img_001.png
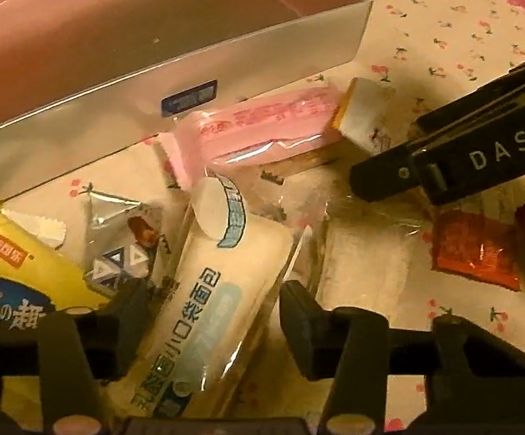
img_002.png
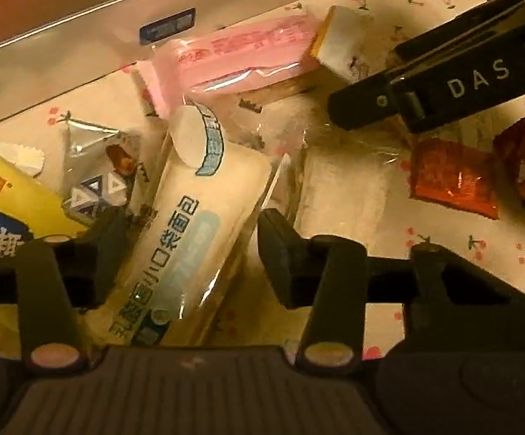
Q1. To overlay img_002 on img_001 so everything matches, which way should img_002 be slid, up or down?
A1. Down.

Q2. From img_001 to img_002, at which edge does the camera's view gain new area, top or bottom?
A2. Bottom.

